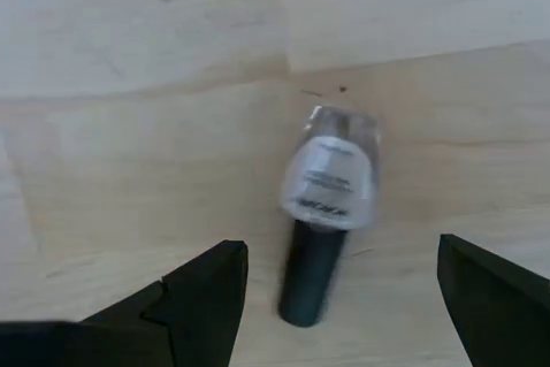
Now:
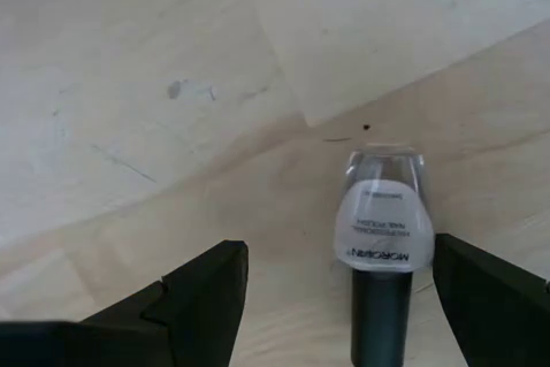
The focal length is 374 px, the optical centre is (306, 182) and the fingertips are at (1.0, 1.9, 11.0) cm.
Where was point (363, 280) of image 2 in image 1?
[303, 231]
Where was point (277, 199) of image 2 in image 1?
[238, 133]
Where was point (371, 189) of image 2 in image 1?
[326, 143]
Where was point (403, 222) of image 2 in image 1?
[349, 179]
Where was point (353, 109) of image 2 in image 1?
[334, 69]
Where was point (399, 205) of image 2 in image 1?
[349, 163]
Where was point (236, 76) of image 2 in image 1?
[234, 3]
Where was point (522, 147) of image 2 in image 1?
[473, 150]
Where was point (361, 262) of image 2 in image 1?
[303, 212]
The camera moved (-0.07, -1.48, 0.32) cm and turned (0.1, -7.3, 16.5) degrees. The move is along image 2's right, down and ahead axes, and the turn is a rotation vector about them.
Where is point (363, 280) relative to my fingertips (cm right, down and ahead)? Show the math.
Same point in image 1: (303, 231)
Lens distortion: small
Corrected for the turn = (303, 231) rotated by (-0.1, 7.3, -16.5) degrees = (365, 224)
Disparity in y = 224 − 280 = -56 px
Pixels from centre = 224 − 182 = 42 px
Depth = (focal length × move down − pixels from centre × move ahead) ÷ disparity = (374 × (-1.48) − 42 × 0.32) ÷ (-56) = (-553.52 − 13.44) ÷ (-56) = -566.96 ÷ (-56) = 10.1 cm
Right of the camera = (x − centre x) × depth ÷ focal length = (363 − 306) × 10.1 ÷ 374 = 1.5 cm
Down from the camera = (y − centre y) × depth ÷ focal length = (280 − 182) × 10.1 ÷ 374 = 2.6 cm
Offset = (right, down, depth) − fingertips = (1.5, 2.6, 10.1) − (1.0, 1.9, 11.0) = (0.5, 0.7, -0.9) cm
Between the fingers? yes
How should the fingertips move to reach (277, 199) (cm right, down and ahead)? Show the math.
Same point in image 1: (238, 133)
Lens distortion: small
Corrected for the turn = (238, 133) rotated by (-0.1, 7.3, -16.5) degrees = (275, 149)
Disparity in y = 149 − 199 = -50 px
Pixels from centre = 149 − 182 = -33 px
Depth = (focal length × move down − pixels from centre × move ahead) ÷ disparity = (374 × (-1.48) − (-33) × 0.32) ÷ (-50) = (-553.52 − (-10.56)) ÷ (-50) = -542.96 ÷ (-50) = 10.9 cm
Right of the camera = (x − centre x) × depth ÷ focal length = (277 − 306) × 10.9 ÷ 374 = -0.8 cm
Down from the camera = (y − centre y) × depth ÷ focal length = (199 − 182) × 10.9 ÷ 374 = 0.5 cm
Offset = (right, down, depth) − fingertips = (-0.8, 0.5, 10.9) − (1.0, 1.9, 11.0) = (-1.8, -1.4, -0.1) cm
Between the fingers? maybe
